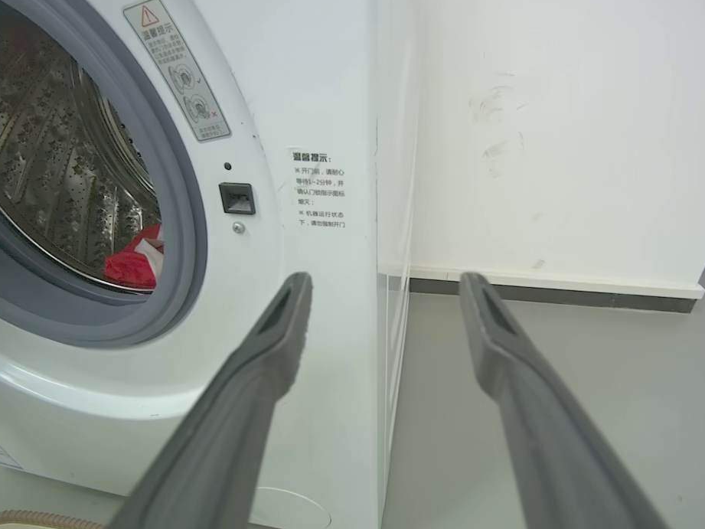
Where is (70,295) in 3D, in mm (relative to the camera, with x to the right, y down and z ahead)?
(-310, 34, 431)

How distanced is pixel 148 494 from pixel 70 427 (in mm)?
521

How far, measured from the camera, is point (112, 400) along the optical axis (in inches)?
16.62

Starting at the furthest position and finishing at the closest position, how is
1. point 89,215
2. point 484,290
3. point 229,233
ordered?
1. point 89,215
2. point 229,233
3. point 484,290

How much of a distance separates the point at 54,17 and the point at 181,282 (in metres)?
0.19

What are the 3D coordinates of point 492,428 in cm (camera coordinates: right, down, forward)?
(24.0, 28.2, 63.3)

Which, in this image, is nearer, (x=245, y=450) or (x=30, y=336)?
(x=245, y=450)

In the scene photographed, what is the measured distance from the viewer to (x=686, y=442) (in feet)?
1.89

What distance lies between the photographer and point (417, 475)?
1.885ft

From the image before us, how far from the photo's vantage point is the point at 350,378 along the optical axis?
1.023 feet

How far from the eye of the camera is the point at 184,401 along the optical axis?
1.281ft

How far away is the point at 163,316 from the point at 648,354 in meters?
0.90

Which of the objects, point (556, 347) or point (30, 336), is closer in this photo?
point (30, 336)

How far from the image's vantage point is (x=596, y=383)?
69.5 cm

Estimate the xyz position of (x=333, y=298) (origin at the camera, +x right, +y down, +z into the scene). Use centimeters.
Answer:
(-1.4, 2.4, 27.0)

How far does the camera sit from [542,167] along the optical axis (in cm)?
75.0

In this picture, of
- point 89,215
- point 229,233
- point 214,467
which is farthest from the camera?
point 89,215

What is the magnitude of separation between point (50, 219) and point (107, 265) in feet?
0.64

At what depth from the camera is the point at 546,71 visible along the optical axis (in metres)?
0.66

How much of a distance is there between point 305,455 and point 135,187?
595mm

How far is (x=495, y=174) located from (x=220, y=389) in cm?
81.0

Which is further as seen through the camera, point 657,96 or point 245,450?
point 657,96

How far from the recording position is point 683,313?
2.759 feet
